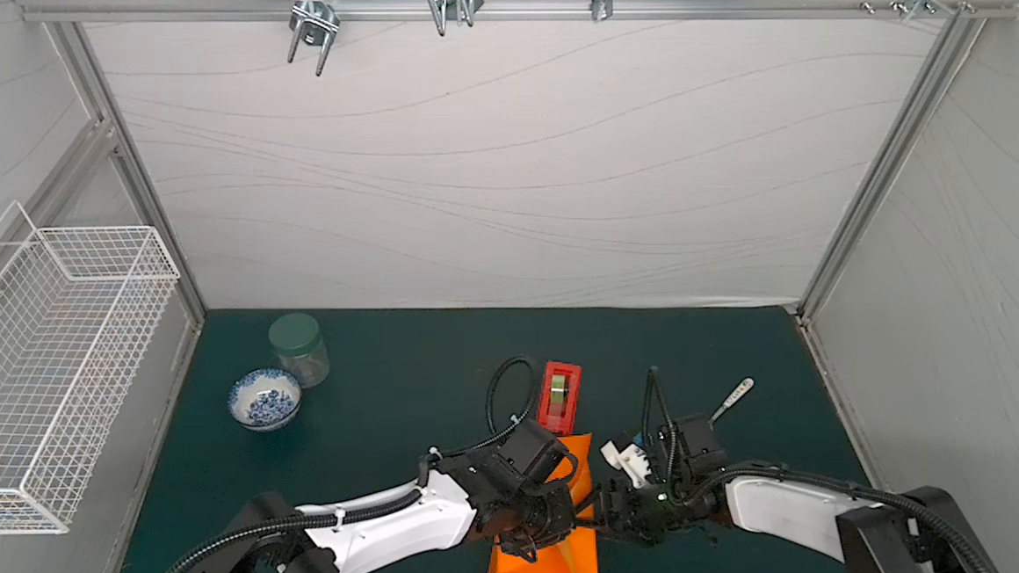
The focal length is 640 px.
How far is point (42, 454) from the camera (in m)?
0.572
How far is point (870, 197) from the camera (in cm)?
106.3
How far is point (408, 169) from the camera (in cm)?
105.0
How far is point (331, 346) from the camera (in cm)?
111.7
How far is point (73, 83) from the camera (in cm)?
89.9
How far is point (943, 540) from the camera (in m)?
0.465
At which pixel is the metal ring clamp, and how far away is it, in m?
(602, 2), 0.805 m
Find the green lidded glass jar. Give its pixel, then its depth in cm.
(298, 339), 105.5 cm
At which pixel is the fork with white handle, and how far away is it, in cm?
(747, 383), 112.6 cm
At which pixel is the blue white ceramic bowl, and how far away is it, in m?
(263, 399), 1.094 m
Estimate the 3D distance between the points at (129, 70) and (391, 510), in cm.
78.7
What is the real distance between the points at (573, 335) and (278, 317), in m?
0.537
